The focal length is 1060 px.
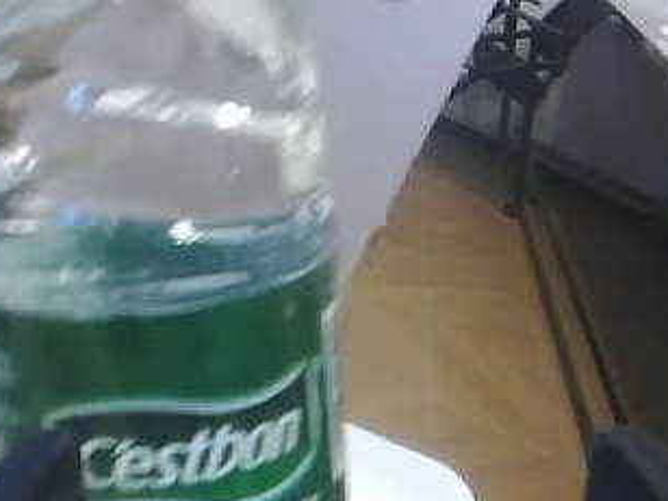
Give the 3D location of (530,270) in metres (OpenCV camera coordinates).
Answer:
(0.655, 0.065, 3.578)

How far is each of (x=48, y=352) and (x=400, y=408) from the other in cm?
226.6

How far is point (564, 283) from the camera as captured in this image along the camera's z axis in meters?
3.627

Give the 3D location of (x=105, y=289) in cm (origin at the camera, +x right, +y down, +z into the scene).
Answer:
(-3.8, 0.6, 17.7)

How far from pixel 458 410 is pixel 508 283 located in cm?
95.3

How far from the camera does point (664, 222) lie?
4076 mm

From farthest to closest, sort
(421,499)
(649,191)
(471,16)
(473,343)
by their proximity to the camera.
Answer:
(649,191) → (473,343) → (471,16) → (421,499)

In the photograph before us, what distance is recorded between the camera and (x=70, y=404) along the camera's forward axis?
182 mm

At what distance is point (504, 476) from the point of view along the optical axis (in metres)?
2.346

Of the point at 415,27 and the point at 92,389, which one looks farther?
the point at 415,27

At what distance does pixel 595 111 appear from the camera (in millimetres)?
3984

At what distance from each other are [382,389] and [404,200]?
4.236 feet

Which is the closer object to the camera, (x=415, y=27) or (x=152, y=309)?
(x=152, y=309)

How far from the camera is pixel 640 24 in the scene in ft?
11.922

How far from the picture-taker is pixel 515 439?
250.8cm

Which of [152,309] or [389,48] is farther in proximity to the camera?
[389,48]

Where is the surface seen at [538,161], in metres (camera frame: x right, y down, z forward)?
(0.789, -0.343, 4.119)

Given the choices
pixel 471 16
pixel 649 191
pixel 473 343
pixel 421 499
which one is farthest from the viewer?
pixel 649 191

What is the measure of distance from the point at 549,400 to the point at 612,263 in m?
1.170

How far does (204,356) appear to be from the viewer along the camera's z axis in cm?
18.2

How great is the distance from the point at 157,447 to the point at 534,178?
4.075 m

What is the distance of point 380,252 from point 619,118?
1327mm

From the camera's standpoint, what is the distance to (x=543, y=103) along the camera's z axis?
4.032 metres
